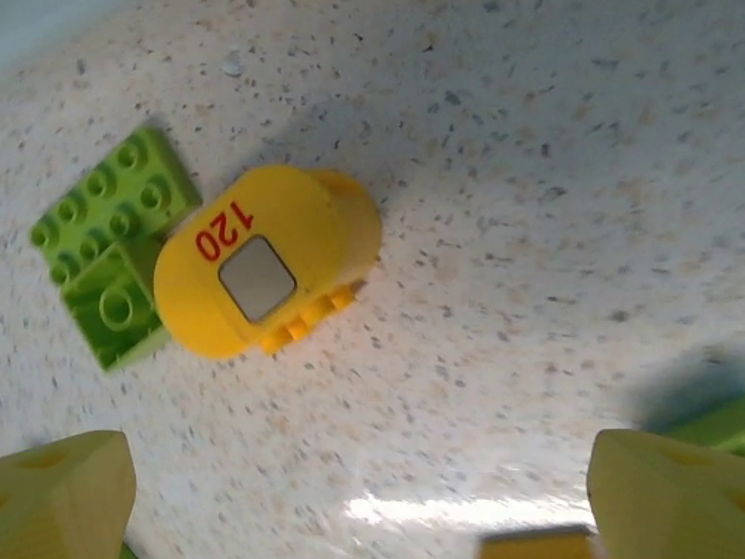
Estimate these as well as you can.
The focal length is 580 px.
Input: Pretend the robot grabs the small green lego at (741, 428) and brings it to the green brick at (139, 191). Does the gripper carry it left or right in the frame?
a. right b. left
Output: b
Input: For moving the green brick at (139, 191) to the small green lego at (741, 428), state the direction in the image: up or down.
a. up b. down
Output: b
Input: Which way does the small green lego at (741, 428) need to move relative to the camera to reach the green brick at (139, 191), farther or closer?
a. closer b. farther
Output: b
